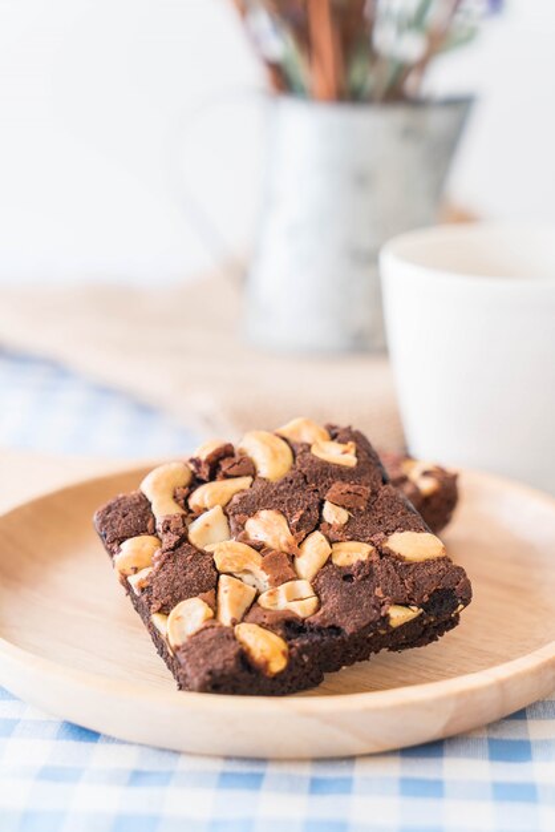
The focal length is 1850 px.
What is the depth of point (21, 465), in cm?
59.2
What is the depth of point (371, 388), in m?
0.675
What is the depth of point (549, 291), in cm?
56.3
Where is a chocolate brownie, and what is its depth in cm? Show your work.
Position in the image: (278, 560)
Edges: (108, 552), (464, 570)
Apparent size = √((464 − 108)² + (570 − 552)²) = 356 px
Real size ≈ 9.0 cm
Depth = focal length × real size / apparent size = 1850 × 9.0 / 356 = 46.8 cm
